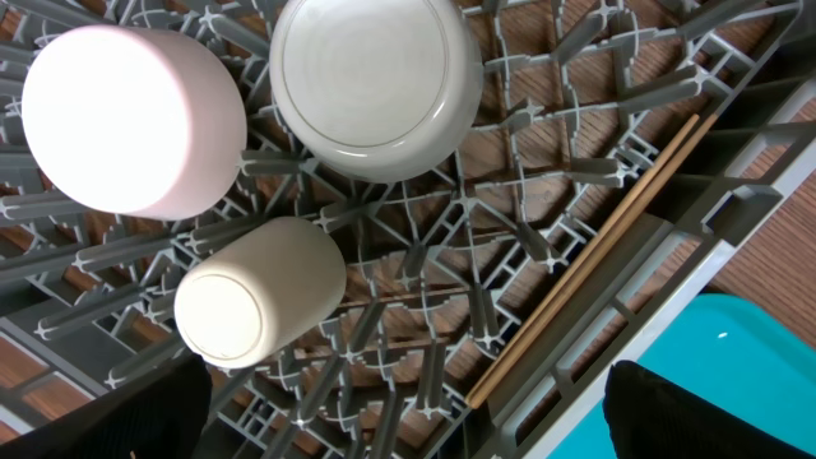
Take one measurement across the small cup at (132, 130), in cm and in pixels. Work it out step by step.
Physical size ≈ 9.9 cm
Edges: (123, 213), (144, 30)
Apparent size = √((144 − 123)² + (213 − 30)²) = 184 px
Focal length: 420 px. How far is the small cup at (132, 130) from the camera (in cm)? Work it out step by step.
Depth = focal length × physical size ÷ apparent size = 420 × 9.9 ÷ 184 = 22.6 cm
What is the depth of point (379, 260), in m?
0.296
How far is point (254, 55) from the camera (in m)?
0.287
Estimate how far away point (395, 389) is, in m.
0.315
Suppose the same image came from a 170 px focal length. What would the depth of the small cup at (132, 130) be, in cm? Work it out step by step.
Depth = focal length × physical size ÷ apparent size = 170 × 9.9 ÷ 184 = 9.1 cm
